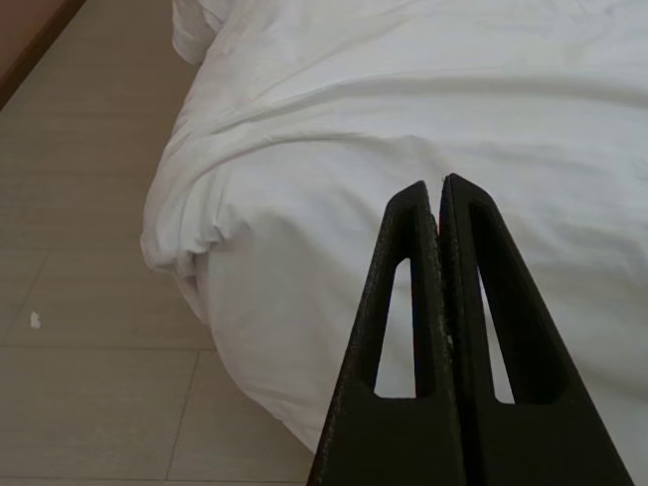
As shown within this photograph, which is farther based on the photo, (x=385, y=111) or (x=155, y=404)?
(x=155, y=404)

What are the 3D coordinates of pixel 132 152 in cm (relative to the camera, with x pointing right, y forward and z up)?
(-36.6, 127.9, 17.5)

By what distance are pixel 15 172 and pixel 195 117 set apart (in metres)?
0.976

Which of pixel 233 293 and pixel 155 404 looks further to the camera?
pixel 155 404

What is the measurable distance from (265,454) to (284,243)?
561 millimetres

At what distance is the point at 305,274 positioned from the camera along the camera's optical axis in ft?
1.308

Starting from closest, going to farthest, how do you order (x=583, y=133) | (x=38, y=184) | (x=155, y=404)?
1. (x=583, y=133)
2. (x=155, y=404)
3. (x=38, y=184)

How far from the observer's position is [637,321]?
0.382 metres

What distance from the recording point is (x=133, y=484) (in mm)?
865

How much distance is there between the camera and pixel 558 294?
0.381 m

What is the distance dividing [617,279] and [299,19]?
28.4cm

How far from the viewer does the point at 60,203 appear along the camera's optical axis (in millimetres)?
1209

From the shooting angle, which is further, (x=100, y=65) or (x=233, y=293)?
(x=100, y=65)

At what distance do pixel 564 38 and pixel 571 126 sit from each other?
0.288ft

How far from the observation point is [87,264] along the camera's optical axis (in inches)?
43.69

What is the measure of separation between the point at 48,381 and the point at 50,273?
204 millimetres

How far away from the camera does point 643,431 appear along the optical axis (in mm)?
428

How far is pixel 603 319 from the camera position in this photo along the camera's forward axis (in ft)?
1.265

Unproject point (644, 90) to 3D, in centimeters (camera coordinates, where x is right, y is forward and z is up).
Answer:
(19.1, 37.0, 9.1)

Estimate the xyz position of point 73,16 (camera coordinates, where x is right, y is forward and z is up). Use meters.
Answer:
(-0.626, 1.665, 0.569)

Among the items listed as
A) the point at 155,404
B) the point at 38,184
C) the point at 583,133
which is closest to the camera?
the point at 583,133

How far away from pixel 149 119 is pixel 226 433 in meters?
0.707

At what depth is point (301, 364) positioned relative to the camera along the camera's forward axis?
44.7 cm
